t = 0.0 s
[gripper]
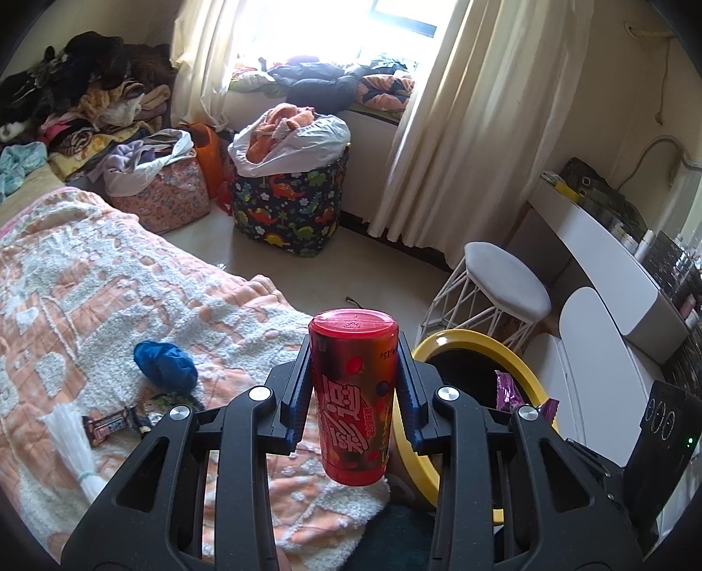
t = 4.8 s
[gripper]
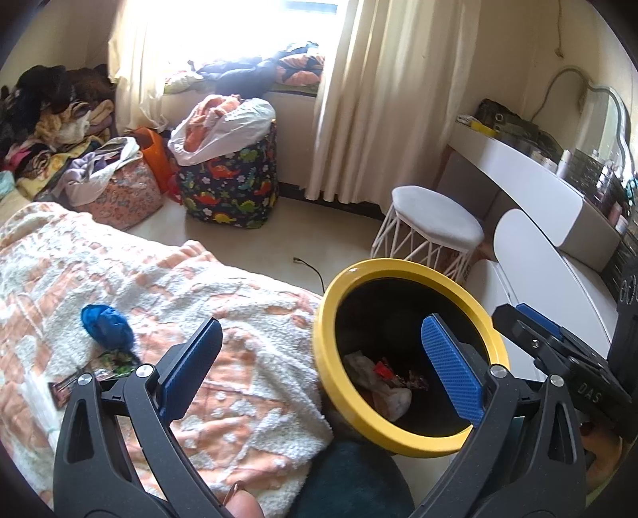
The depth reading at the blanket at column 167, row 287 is 0.266 m.
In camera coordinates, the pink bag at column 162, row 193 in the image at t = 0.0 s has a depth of 0.955 m.
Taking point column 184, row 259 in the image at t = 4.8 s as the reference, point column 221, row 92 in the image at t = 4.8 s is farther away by 0.763 m.
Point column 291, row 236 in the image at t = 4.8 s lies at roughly 1.216 m from the camera.
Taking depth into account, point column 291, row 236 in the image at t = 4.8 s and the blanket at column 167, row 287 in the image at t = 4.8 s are 0.961 m apart.
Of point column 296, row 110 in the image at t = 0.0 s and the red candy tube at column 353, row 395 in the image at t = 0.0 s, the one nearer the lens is the red candy tube at column 353, row 395 in the image at t = 0.0 s.
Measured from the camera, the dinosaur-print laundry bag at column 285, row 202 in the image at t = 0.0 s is 1.018 m away.
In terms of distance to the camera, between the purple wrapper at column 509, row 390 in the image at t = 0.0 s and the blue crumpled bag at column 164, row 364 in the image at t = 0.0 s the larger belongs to the blue crumpled bag.
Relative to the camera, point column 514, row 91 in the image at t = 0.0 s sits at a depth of 0.775 m.
